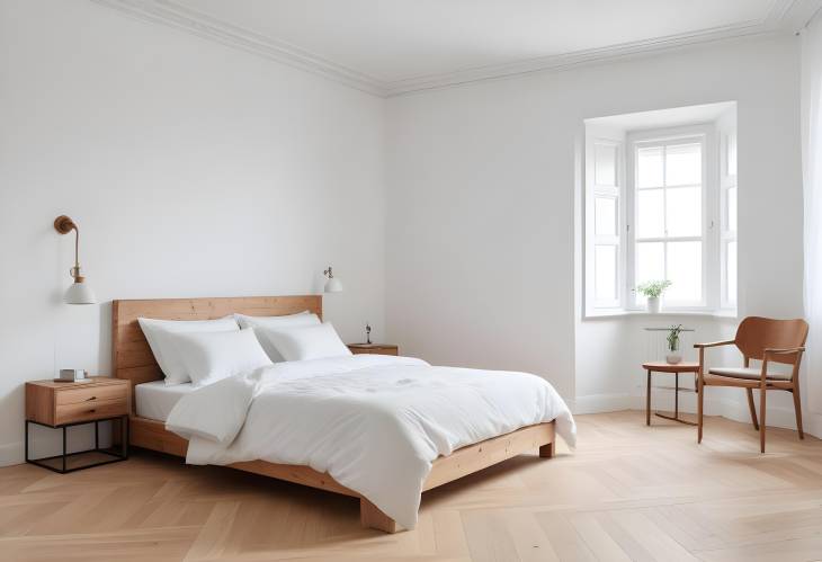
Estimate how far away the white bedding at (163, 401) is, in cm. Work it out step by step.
Endpoints: (135, 387), (192, 387)
Physical span ≈ 35.1 cm
Apparent span = 192 − 135 = 57 px
Focal length ≈ 740 px
Distance from the camera = focal length × physical span / apparent span = 740 × 35.1 / 57 = 455.7 cm
